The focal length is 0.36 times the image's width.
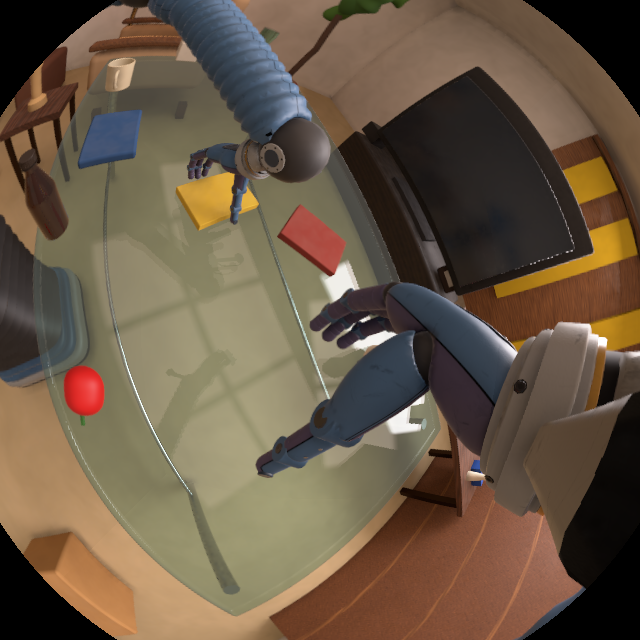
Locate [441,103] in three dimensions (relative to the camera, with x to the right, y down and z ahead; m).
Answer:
(0.914, -1.628, 0.980)

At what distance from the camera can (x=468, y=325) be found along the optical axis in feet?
0.233

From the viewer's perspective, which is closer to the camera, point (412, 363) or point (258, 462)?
point (412, 363)

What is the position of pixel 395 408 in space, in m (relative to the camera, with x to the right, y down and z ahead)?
(0.031, 0.036, 0.084)

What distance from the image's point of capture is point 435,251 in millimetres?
1756

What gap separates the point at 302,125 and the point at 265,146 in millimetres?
47

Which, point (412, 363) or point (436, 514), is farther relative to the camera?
point (436, 514)

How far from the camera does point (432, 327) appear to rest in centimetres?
8.2

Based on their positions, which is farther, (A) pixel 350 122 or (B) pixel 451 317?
(A) pixel 350 122

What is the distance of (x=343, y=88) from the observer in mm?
2400

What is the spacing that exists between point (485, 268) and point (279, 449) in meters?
1.696

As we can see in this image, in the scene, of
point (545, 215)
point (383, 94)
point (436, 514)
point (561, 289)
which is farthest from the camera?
point (383, 94)

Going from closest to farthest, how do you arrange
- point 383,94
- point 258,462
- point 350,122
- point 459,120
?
point 258,462 → point 459,120 → point 383,94 → point 350,122

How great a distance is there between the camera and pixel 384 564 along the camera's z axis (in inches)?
38.18

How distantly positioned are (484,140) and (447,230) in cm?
77.1

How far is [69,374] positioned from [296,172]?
381mm

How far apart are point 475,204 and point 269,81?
5.287 ft

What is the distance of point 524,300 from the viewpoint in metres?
1.747

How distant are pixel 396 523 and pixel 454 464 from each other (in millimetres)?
928

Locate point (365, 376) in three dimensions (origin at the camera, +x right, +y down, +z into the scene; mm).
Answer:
(18, 23, 88)

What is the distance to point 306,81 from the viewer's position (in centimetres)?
215.4

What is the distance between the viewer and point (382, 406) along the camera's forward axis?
0.084 m

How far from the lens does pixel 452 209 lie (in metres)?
1.308
